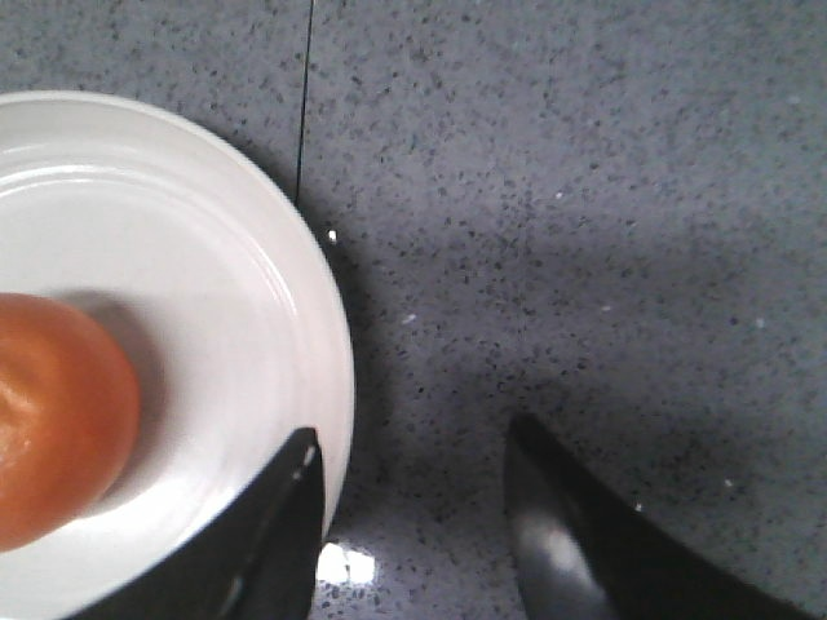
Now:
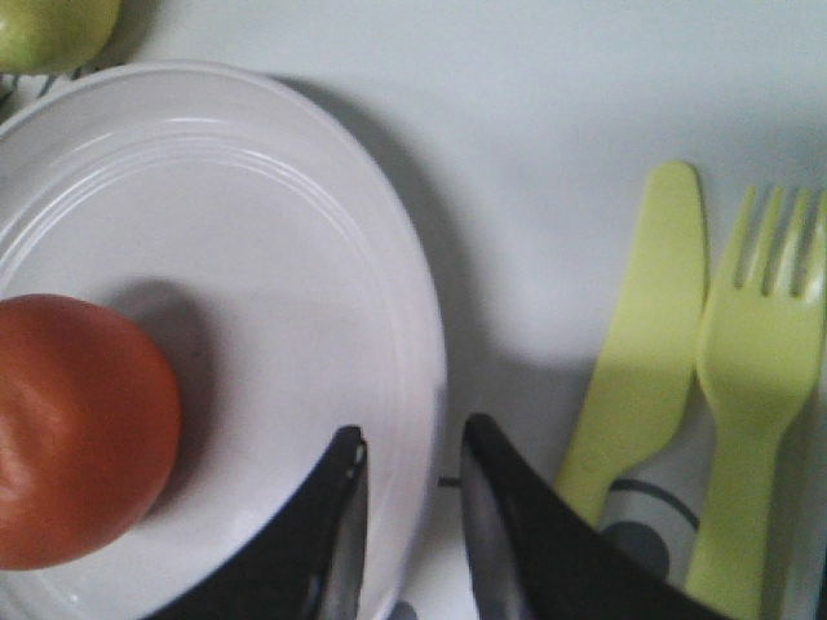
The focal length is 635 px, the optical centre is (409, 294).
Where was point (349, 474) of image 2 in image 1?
on the gripper
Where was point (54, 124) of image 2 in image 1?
out of view
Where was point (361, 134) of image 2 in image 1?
out of view
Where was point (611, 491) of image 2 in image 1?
out of view
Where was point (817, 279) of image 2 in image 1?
out of view
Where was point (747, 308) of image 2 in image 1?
out of view
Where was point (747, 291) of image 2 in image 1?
out of view
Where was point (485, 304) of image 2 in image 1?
out of view
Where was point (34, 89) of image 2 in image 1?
out of view
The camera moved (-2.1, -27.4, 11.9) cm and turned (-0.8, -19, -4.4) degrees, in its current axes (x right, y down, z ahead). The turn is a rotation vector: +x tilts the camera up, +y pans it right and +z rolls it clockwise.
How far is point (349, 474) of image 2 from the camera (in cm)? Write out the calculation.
Same point in image 1: it moves with the camera, so can't triangulate
Depth by eye ~ 9.3 cm
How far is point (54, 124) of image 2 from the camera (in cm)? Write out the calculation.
Same point in image 1: out of view, so can't triangulate
Depth by eye ~ 21.1 cm
